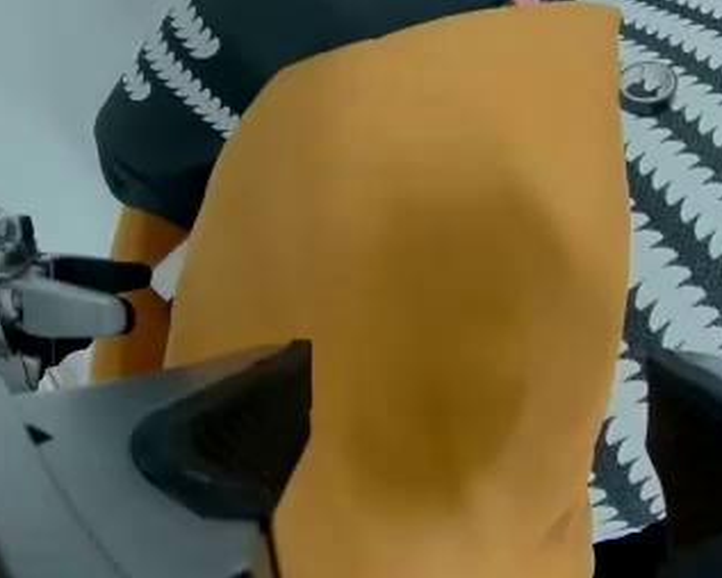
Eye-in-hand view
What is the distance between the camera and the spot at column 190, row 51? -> Somewhere near 397 millimeters.
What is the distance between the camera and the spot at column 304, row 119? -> Somewhere near 274 millimeters.
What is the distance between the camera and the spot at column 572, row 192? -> Somewhere near 159 millimeters.
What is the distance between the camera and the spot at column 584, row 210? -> Somewhere near 157 millimeters.
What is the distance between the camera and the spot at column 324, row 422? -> Somewhere near 207 millimeters.
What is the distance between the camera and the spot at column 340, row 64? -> Somewhere near 278 millimeters.
